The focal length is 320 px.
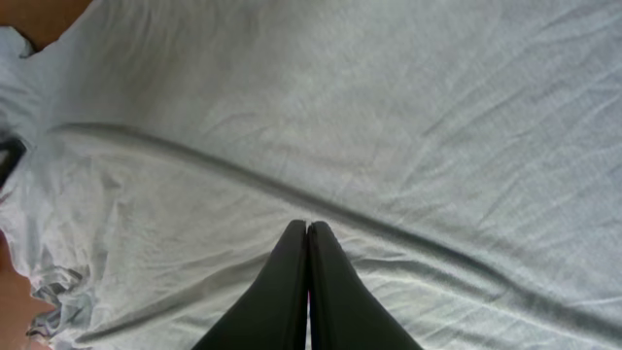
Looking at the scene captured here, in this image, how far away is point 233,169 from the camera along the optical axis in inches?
10.36

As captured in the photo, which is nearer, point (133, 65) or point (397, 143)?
point (397, 143)

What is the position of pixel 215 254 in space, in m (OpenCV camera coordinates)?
(-0.086, 0.074, 0.291)

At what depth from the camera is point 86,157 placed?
13.06 inches

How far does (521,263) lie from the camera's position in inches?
7.69

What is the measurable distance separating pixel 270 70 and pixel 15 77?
12.82 inches

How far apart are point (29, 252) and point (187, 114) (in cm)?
32.4

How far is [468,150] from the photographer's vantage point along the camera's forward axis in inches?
7.62

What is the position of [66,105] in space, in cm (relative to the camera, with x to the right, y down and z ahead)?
(-25.4, -7.2, 32.9)

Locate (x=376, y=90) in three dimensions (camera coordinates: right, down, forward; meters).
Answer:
(0.045, -0.055, 0.208)

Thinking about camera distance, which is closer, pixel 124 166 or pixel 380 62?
pixel 380 62

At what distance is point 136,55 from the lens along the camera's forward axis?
0.917 feet

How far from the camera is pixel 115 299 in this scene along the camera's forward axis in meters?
0.363

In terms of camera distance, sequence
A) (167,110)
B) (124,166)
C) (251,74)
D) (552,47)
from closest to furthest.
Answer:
(552,47) < (251,74) < (167,110) < (124,166)

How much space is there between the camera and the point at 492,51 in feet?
0.588

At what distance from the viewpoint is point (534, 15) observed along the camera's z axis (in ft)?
0.553

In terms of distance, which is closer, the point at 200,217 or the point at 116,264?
the point at 200,217

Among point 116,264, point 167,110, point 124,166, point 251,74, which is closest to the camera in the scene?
point 251,74

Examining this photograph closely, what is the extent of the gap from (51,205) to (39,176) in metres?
0.037

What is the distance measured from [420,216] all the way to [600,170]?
99 mm

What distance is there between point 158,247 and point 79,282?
0.515ft

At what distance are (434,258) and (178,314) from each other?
26.4 cm

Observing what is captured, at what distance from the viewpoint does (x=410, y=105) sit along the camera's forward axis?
7.94 inches
